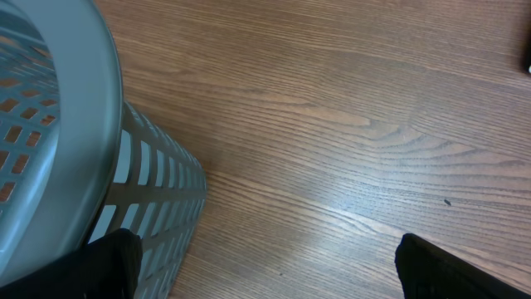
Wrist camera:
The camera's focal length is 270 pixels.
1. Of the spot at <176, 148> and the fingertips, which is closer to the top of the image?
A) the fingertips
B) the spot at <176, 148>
B
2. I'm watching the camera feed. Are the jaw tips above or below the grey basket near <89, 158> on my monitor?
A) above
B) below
B
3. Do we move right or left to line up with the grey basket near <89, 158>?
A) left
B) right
A
